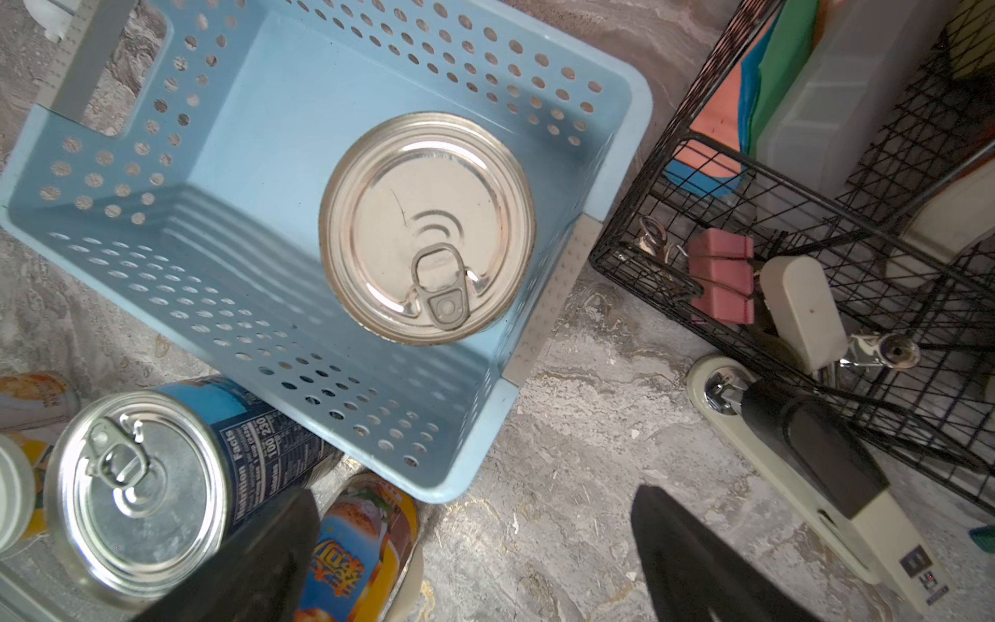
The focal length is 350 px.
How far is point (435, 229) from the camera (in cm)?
14.0
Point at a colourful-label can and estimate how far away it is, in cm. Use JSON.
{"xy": [368, 536], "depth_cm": 19.3}
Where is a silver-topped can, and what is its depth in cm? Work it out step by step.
Position in the image: (426, 223)
Edges: (410, 114), (443, 342)
Apparent size = √((443 − 410)² + (342 − 114)²) = 230 px
Actual size ≈ 8.6 cm
Depth = focal length × actual size ÷ apparent size = 350 × 8.6 ÷ 230 = 13.1 cm
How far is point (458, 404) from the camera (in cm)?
24.2
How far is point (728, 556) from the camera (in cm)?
7.0
